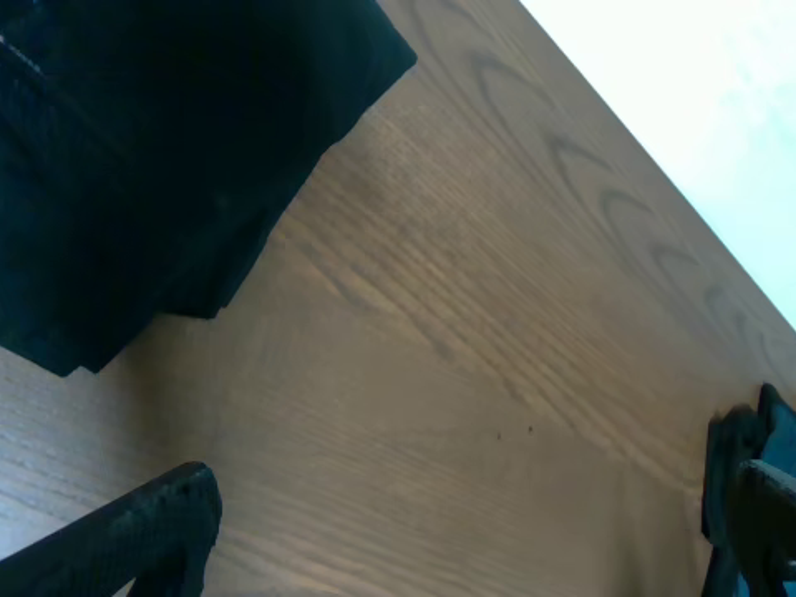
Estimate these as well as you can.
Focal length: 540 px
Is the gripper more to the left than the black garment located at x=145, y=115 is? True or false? False.
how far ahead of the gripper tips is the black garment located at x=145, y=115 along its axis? 18.1 centimetres.
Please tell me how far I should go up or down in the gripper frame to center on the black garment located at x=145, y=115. 4.1 centimetres up.
